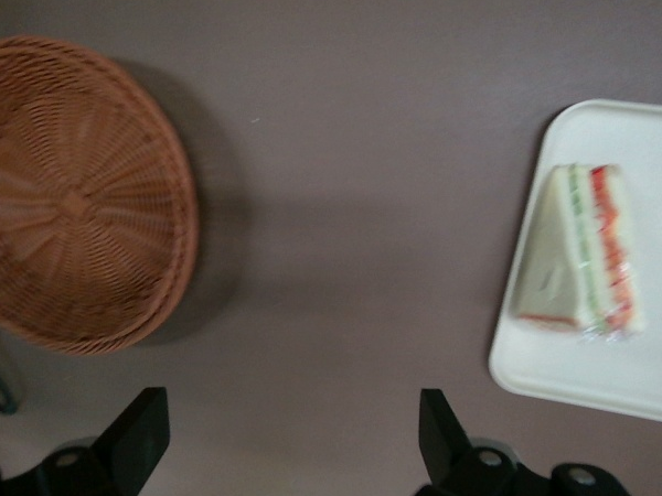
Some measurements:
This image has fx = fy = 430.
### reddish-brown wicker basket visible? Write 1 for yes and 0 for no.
1

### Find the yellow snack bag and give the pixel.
no yellow snack bag in view

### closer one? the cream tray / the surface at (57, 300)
the cream tray

